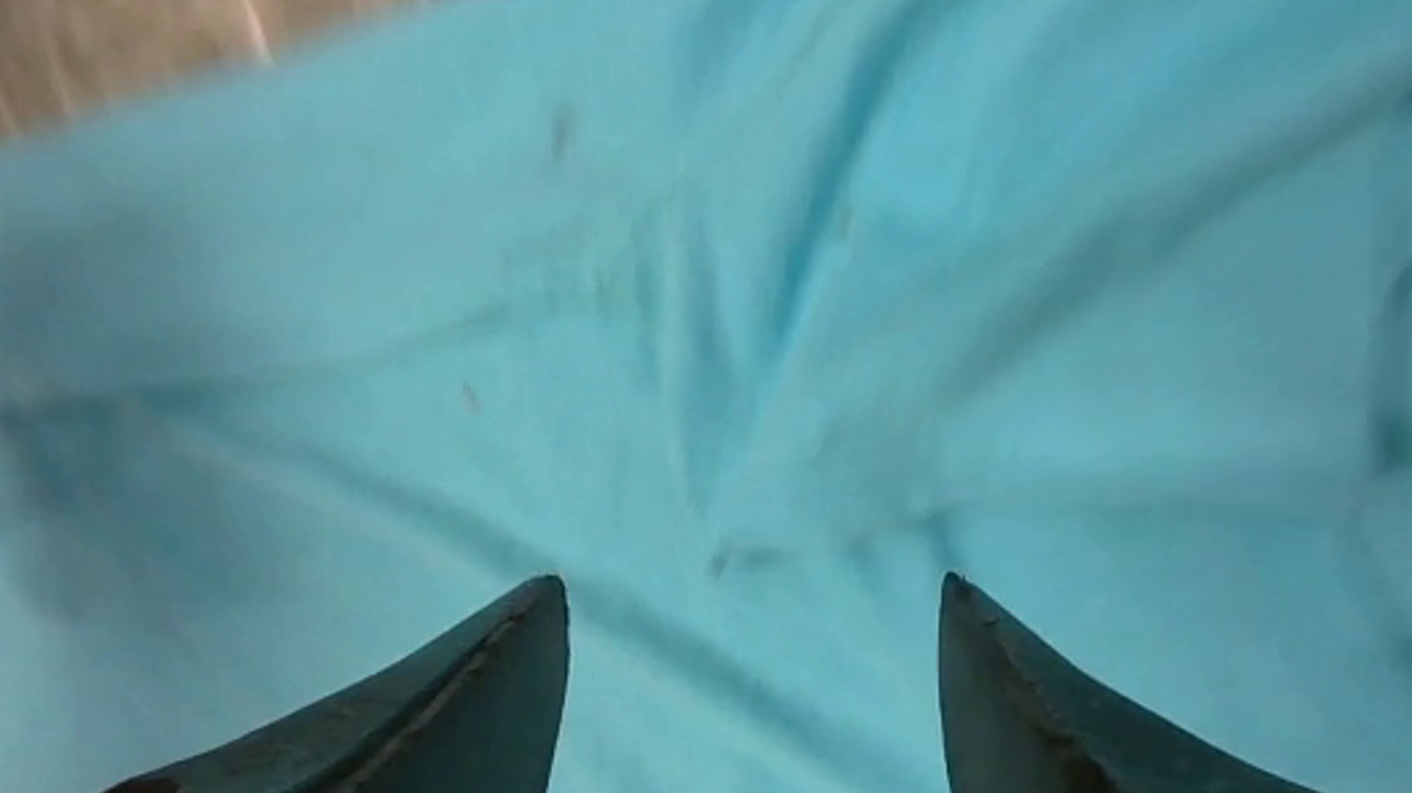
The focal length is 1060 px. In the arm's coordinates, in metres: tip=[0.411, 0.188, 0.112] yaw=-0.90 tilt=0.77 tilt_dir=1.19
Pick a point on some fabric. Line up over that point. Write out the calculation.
Fabric: at (1090, 224)
Where the gripper would land: (956, 472)
Offset right in the image ≈ 0.025 m
Offset up in the image ≈ 0.054 m
Image right, in the arm's axes = (cos(yaw), sin(yaw)) = (cos(-0.90), sin(-0.90)) = (0.622, -0.783)
Image up, in the arm's axes = (-sin(yaw), cos(yaw)) = (0.783, 0.622)
Move = offset right × image right + offset up × image up = 0.025 × (0.622, -0.783) + 0.054 × (0.783, 0.622) = (0.058, 0.014) m
Goal = tip + move = (0.411, 0.188) + (0.058, 0.014) = (0.469, 0.202) m
Length of the move = √(0.058² + 0.014²) = 0.060 m
Lined up before the move (within 0.02 m)? 0.060 ≥ 0.02, so no
